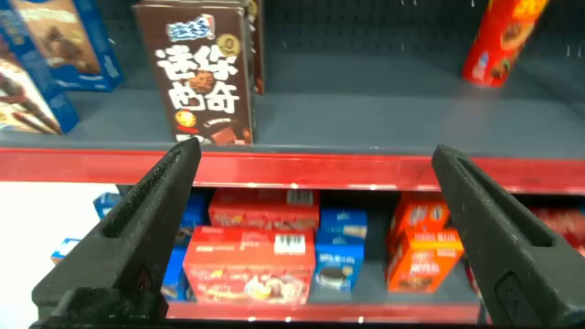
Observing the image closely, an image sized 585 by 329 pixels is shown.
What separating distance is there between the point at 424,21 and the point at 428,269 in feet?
1.526

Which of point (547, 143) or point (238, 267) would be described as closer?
point (547, 143)

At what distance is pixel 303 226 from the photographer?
606mm

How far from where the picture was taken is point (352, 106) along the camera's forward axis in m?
0.412

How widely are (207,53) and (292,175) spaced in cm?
15.1

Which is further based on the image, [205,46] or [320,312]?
[320,312]

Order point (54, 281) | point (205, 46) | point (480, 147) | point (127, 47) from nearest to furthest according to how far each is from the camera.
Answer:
point (54, 281), point (205, 46), point (480, 147), point (127, 47)

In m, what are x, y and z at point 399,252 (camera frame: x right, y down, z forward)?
(0.218, 0.170, 0.607)

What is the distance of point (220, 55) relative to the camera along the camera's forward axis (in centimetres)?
27.2

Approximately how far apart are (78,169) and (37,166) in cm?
4.4

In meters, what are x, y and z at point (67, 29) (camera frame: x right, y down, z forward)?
(-0.277, -0.171, 0.366)

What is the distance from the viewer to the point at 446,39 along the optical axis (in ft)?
1.788

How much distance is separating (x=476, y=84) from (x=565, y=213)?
0.427 meters

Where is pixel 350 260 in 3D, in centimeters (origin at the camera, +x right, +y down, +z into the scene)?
(11.1, 17.4, 57.2)

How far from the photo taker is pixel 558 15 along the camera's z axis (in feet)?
1.702

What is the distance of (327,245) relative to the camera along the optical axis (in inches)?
22.56

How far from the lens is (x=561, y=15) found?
52.0 cm

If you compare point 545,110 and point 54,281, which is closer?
point 54,281

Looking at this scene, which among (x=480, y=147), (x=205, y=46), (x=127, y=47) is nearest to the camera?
(x=205, y=46)

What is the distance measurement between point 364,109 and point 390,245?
0.383 m

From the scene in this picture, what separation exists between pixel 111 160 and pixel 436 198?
0.557 metres

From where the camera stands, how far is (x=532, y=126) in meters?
0.393

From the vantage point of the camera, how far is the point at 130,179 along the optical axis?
0.348 meters
